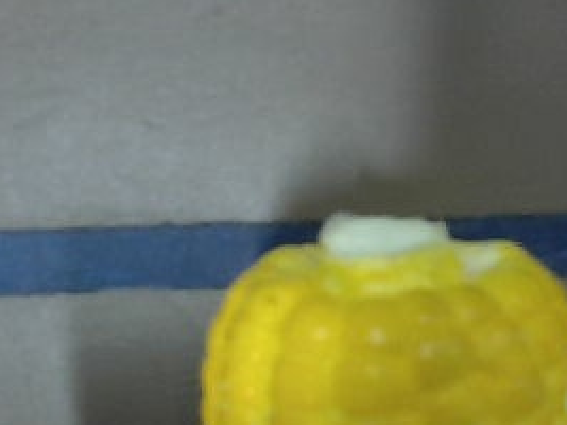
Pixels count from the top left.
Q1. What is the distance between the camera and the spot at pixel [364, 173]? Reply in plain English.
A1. Relative to the camera, the spot at pixel [364, 173] sits at a depth of 15 cm.

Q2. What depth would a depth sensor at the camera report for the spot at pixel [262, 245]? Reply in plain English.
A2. The depth of the spot at pixel [262, 245] is 15 cm.

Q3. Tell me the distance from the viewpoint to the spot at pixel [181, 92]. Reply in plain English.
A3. Measured from the camera, the spot at pixel [181, 92] is 14 cm away.

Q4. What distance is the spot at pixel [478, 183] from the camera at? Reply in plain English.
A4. The depth of the spot at pixel [478, 183] is 15 cm.

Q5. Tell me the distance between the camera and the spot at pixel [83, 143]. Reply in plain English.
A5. From where the picture was taken, the spot at pixel [83, 143] is about 15 cm away.

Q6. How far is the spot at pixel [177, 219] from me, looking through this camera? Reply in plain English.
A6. In camera coordinates, the spot at pixel [177, 219] has a depth of 15 cm.

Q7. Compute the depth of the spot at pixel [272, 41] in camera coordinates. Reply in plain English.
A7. The camera sees the spot at pixel [272, 41] at a depth of 14 cm.

